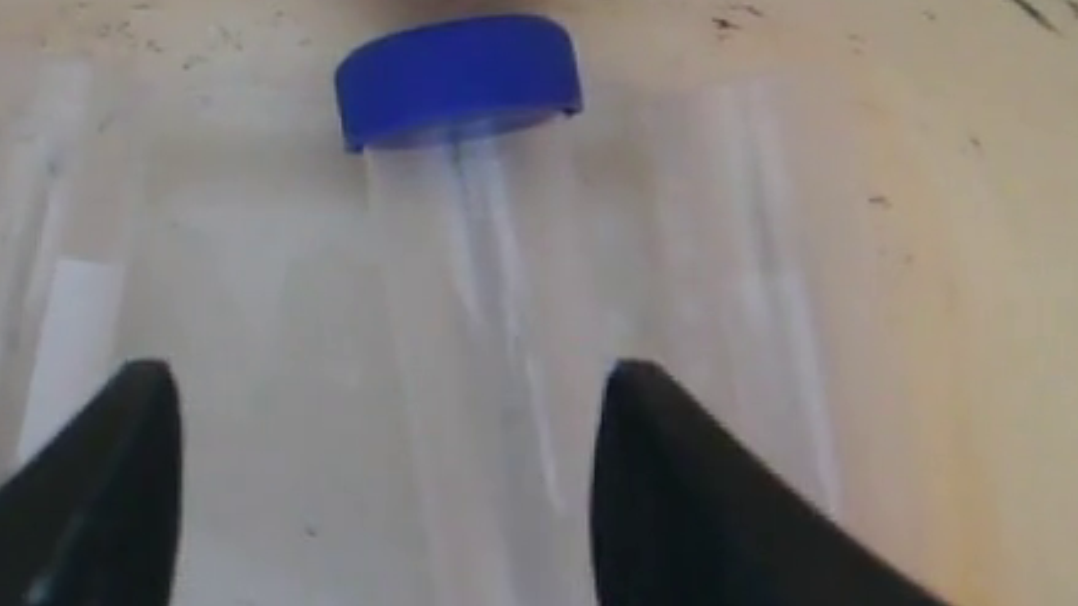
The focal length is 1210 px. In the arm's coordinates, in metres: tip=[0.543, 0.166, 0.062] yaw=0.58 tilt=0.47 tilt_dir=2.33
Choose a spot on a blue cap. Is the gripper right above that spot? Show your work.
Blue cap: pixel (453, 79)
Going straight down, the gripper lands at: (423, 375)
Offset right in the image ≈ 0.005 m
Offset up in the image ≈ 0.044 m
Image right, in the arm's axes = (cos(yaw), sin(yaw)) = (cos(0.58), sin(0.58)) = (0.836, 0.548)
Image up, in the arm's axes = (-sin(yaw), cos(yaw)) = (-0.548, 0.836)
Move = offset right * image right + offset up * image up = 0.005 * (0.836, 0.548) + 0.044 * (-0.548, 0.836) = (-0.020, 0.040) m
Target = tip + move = (0.543, 0.166) + (-0.020, 0.040) = (0.523, 0.206) m
Length of the move = sqrt((-0.020)^2 + 0.040^2) = 0.045 m
Lined up (within 0.02 m)? 0.045 >= 0.02, so no
